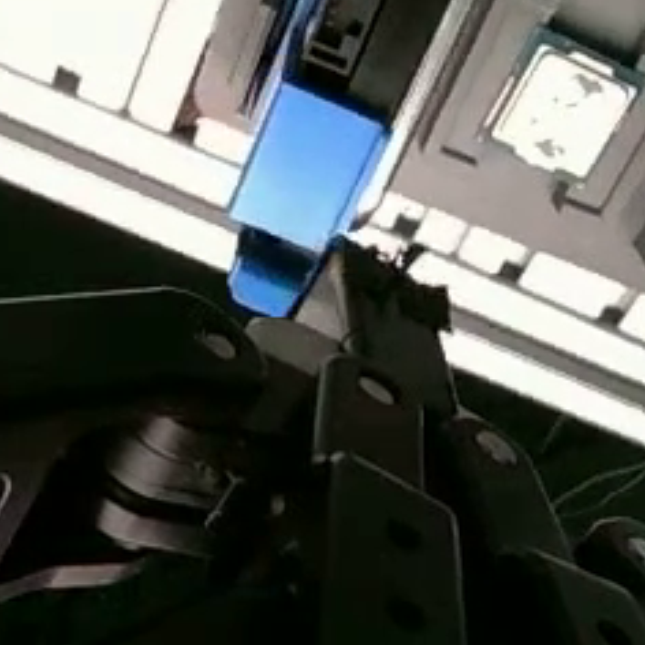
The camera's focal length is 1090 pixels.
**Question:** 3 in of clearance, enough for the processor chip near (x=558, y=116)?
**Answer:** yes

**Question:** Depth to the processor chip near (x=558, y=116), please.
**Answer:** about 0.319 m

